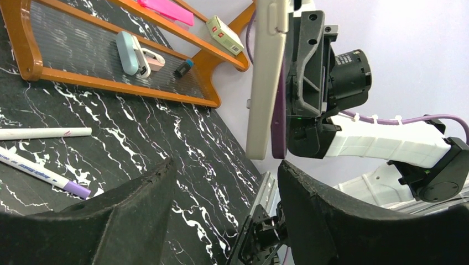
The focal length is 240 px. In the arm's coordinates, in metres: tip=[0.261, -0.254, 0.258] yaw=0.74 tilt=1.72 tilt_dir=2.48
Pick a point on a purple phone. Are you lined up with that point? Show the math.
Purple phone: at (279, 126)
Where the gripper would land if lowered straight down: (226, 163)
Error right in the picture ≈ -0.004 m
Error up in the picture ≈ -0.003 m
Picture right, in the arm's axes = (cos(yaw), sin(yaw)) = (cos(0.74), sin(0.74)) = (0.738, 0.674)
Picture up, in the arm's axes = (-sin(yaw), cos(yaw)) = (-0.674, 0.738)
Move = error right × picture right + error up × picture up = -0.004 × (0.738, 0.674) + (-0.003) × (-0.674, 0.738) = (-0.001, -0.005) m
Goal = tip + move = (0.261, -0.254) + (-0.001, -0.005) = (0.260, -0.259) m
Distance to move = √((-0.001)² + (-0.005)²) = 0.005 m
Lined up (within 0.02 m)? 0.005 < 0.02, so yes
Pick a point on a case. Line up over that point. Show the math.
Case: at (265, 83)
Where the gripper would land if lowered straight down: (226, 163)
Error right in the picture ≈ -0.032 m (measured parallel to the ground, though from here the point appears right of the landing spot)
Error up in the picture ≈ -0.006 m (measured parallel to the ground, though from here the point appears above the landing spot)
Picture right, in the arm's axes = (cos(yaw), sin(yaw)) = (cos(0.74), sin(0.74)) = (0.738, 0.674)
Picture up, in the arm's axes = (-sin(yaw), cos(yaw)) = (-0.674, 0.738)
Move = error right × picture right + error up × picture up = -0.032 × (0.738, 0.674) + (-0.006) × (-0.674, 0.738) = (-0.020, -0.026) m
Goal = tip + move = (0.261, -0.254) + (-0.020, -0.026) = (0.241, -0.280) m
Distance to move = √((-0.020)² + (-0.026)²) = 0.033 m
Lined up to begin with (within 0.02 m)? 0.033 ≥ 0.02, so no
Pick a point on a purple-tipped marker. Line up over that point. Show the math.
Purple-tipped marker: at (45, 173)
Where the gripper would land if lowered straight down: (226, 163)
Error right in the picture ≈ -0.063 m
Error up in the picture ≈ 0.087 m (measured parallel to the ground, though from here the point appears below the landing spot)
Picture right, in the arm's axes = (cos(yaw), sin(yaw)) = (cos(0.74), sin(0.74)) = (0.738, 0.674)
Picture up, in the arm's axes = (-sin(yaw), cos(yaw)) = (-0.674, 0.738)
Move = error right × picture right + error up × picture up = -0.063 × (0.738, 0.674) + 0.087 × (-0.674, 0.738) = (-0.105, 0.022) m
Goal = tip + move = (0.261, -0.254) + (-0.105, 0.022) = (0.156, -0.232) m
Distance to move = √((-0.105)² + 0.022²) = 0.107 m
Lined up to begin with (within 0.02 m)? 0.107 ≥ 0.02, so no
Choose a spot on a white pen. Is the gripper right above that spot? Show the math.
White pen: at (45, 132)
Where the gripper would land if lowered straight down: (226, 163)
Error right in the picture ≈ -0.093 m
Error up in the picture ≈ 0.138 m
Picture right, in the arm's axes = (cos(yaw), sin(yaw)) = (cos(0.74), sin(0.74)) = (0.738, 0.674)
Picture up, in the arm's axes = (-sin(yaw), cos(yaw)) = (-0.674, 0.738)
Move = error right × picture right + error up × picture up = -0.093 × (0.738, 0.674) + 0.138 × (-0.674, 0.738) = (-0.162, 0.039) m
Goal = tip + move = (0.261, -0.254) + (-0.162, 0.039) = (0.099, -0.215) m
Distance to move = √((-0.162)² + 0.039²) = 0.167 m
Lined up (within 0.02 m)? 0.167 ≥ 0.02, so no
